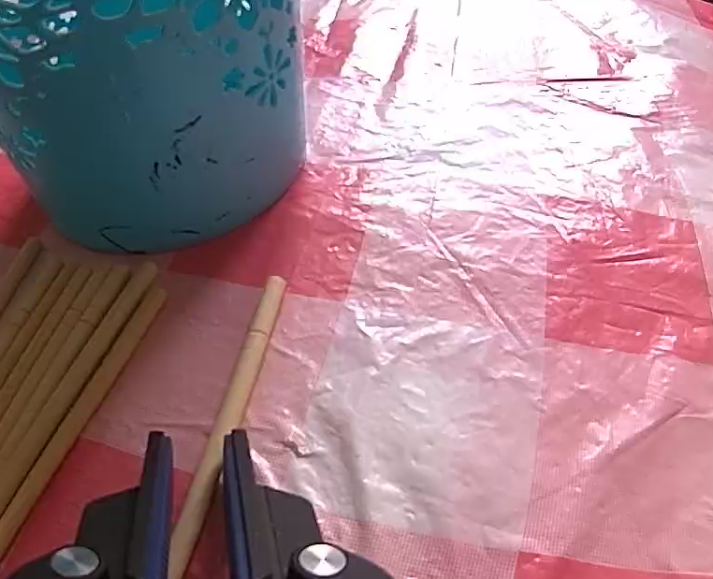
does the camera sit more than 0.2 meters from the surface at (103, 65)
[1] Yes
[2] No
[2]
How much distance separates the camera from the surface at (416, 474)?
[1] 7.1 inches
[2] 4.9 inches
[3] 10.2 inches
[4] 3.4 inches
[2]
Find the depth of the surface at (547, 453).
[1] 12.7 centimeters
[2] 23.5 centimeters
[1]
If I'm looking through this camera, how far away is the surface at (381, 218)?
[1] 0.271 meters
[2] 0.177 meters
[2]
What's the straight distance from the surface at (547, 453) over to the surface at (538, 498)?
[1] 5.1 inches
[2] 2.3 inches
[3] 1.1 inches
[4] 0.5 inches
[4]
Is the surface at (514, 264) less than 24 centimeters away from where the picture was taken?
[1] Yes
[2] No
[1]
